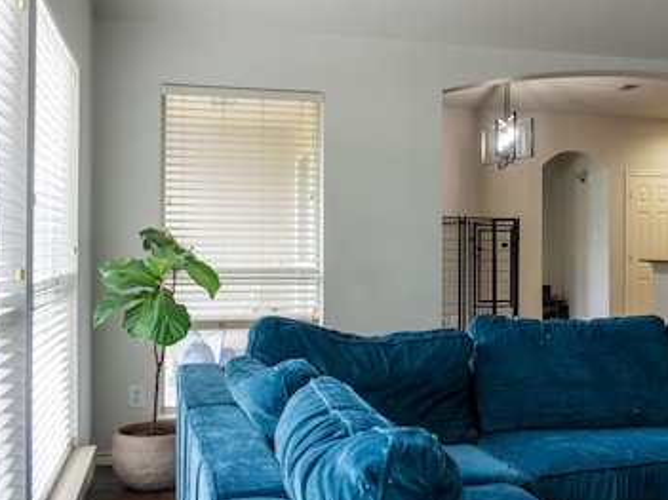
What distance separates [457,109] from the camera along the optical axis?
7769 millimetres

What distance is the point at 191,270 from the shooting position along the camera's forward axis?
3.69m

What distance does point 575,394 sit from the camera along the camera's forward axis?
2.81m

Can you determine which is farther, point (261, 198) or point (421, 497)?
point (261, 198)

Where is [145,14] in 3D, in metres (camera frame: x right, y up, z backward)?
(-1.03, 1.31, -4.29)

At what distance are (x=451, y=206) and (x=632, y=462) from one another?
5557 mm

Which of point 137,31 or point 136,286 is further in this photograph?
point 137,31

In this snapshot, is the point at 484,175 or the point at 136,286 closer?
the point at 136,286

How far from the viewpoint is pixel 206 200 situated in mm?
4483

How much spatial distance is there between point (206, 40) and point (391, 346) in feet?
8.07

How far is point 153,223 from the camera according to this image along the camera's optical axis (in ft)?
14.3

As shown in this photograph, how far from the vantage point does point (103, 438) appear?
14.2 ft

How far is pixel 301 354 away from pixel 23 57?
4.25ft

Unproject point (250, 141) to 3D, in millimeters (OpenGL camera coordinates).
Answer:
(-487, 642, -4531)

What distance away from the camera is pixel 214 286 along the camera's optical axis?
12.4ft

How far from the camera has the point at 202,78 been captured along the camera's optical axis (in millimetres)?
4412

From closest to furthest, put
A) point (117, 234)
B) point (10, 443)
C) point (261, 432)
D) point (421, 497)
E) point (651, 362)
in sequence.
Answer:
point (421, 497) → point (261, 432) → point (10, 443) → point (651, 362) → point (117, 234)

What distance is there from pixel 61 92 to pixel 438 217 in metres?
2.24

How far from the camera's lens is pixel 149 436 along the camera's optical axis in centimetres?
376

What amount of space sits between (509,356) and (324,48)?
2.44m

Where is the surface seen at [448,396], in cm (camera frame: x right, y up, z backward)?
(42, -54, -274)

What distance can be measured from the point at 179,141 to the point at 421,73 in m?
1.51

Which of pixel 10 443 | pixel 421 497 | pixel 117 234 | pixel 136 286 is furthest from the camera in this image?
pixel 117 234
